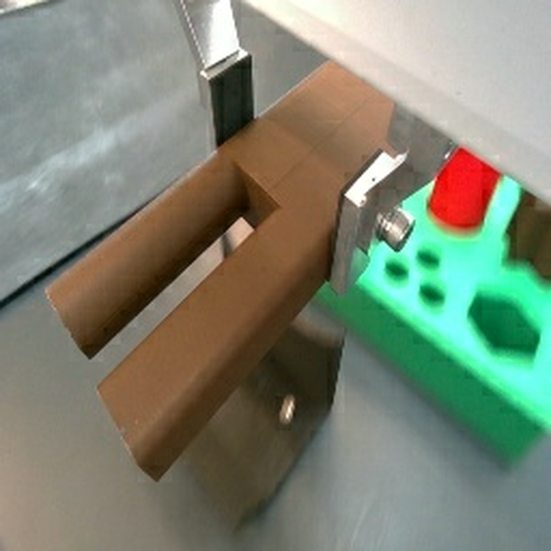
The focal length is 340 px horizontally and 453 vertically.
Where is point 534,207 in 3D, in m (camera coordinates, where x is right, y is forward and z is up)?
(0.204, 0.255, 0.039)

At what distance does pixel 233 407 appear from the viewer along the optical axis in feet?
0.887

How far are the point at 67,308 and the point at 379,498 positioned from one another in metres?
0.223

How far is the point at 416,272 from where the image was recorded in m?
0.284

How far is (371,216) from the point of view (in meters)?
0.111

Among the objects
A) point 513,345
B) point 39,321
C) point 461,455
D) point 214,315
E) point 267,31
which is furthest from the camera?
point 267,31

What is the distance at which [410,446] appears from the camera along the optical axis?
0.258 m

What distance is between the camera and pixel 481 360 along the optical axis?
23.8 cm

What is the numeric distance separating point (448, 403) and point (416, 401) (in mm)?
24

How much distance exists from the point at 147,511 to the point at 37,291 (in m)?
0.224

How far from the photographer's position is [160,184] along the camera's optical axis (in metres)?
0.422

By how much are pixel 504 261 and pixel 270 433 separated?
22.9 cm

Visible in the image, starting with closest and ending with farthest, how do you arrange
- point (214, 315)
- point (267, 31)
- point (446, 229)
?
point (214, 315) → point (446, 229) → point (267, 31)

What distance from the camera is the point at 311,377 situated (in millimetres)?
265

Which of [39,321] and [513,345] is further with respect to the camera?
[39,321]

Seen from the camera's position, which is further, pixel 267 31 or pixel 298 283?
pixel 267 31

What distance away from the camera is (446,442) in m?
0.259

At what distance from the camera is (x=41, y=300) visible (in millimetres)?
345

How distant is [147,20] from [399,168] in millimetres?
453

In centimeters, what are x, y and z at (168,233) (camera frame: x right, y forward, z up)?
(-3.8, 12.9, 1.2)

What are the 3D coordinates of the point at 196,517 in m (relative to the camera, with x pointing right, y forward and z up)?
(-0.051, 0.236, -0.129)

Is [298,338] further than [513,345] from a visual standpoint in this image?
No

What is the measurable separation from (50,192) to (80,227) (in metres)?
0.040
